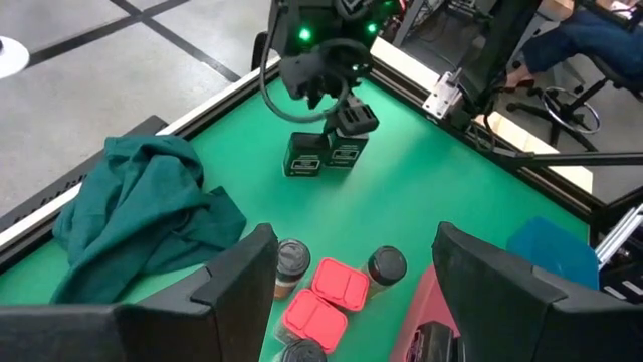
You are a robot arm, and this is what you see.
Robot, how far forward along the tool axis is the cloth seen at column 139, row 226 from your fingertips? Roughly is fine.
Around 0.23 meters.
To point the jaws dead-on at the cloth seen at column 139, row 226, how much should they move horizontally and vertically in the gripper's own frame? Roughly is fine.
Left by 0.22 meters and down by 0.12 meters.
